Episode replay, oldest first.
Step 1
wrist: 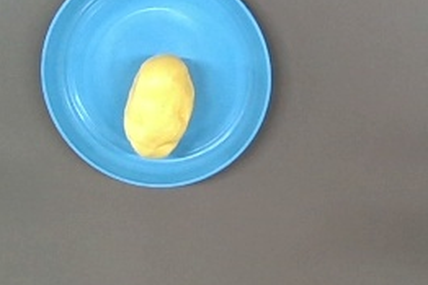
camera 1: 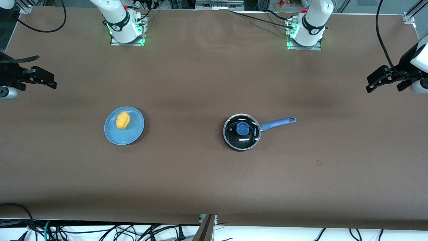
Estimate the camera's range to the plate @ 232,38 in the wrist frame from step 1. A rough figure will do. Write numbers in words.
fifty-six centimetres

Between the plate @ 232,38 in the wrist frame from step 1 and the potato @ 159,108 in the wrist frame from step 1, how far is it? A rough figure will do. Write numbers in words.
nine centimetres

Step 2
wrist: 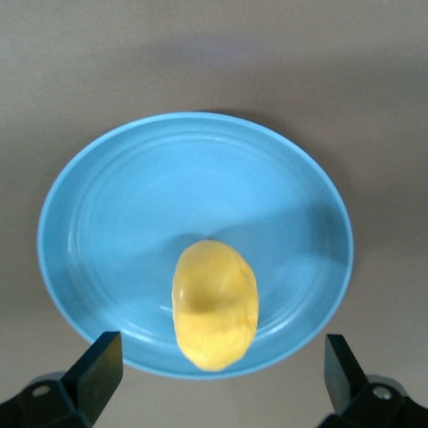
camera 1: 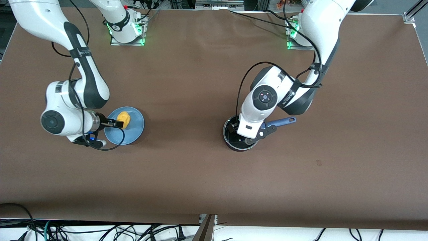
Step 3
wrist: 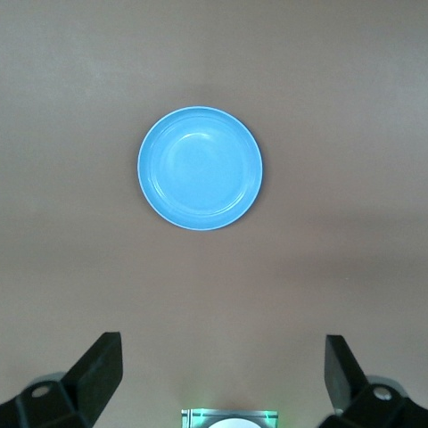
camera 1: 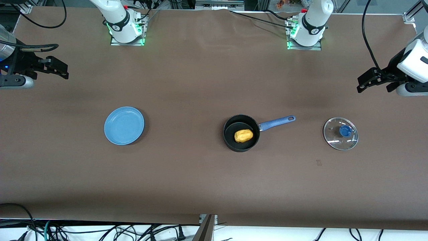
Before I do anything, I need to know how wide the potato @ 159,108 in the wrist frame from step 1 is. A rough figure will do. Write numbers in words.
five centimetres

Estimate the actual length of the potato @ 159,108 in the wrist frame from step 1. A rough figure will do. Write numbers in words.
nine centimetres

